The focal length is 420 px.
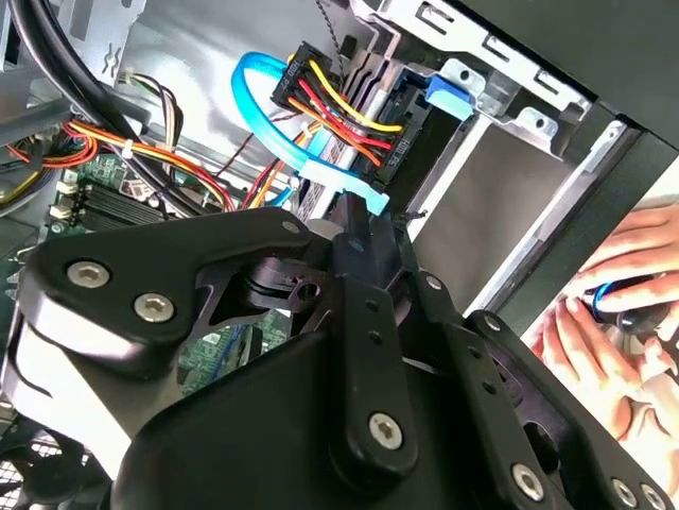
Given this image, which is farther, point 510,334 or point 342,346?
point 510,334

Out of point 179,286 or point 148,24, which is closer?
point 179,286

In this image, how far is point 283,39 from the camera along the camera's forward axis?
279 mm

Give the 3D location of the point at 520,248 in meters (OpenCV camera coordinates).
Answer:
(0.076, -0.002, 0.174)

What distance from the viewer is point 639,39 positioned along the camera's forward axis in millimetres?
133

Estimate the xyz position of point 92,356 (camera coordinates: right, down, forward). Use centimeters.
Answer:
(-3.9, 1.7, 6.6)

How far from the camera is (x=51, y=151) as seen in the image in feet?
0.89

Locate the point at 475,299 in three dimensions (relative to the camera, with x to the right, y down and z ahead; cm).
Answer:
(6.1, 2.0, 18.5)

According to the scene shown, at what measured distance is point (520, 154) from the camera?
0.754 feet

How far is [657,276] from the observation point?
340mm

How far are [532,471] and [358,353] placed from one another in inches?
1.32

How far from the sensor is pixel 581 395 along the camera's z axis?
39.7 cm

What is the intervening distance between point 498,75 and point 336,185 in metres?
0.07

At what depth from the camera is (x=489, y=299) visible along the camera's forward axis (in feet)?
0.60

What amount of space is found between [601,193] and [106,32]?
24.8 centimetres

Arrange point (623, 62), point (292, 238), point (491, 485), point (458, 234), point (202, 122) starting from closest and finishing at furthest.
point (491, 485) → point (292, 238) → point (623, 62) → point (458, 234) → point (202, 122)

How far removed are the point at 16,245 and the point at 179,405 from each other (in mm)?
315

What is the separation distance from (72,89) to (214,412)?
18.6cm

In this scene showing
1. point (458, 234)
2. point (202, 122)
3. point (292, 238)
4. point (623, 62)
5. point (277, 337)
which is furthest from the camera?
point (277, 337)

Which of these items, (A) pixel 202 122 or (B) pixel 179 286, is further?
(A) pixel 202 122

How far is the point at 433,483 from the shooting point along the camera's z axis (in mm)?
66

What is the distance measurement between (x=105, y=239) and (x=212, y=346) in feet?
1.05

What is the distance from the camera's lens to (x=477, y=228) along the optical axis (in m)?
0.25
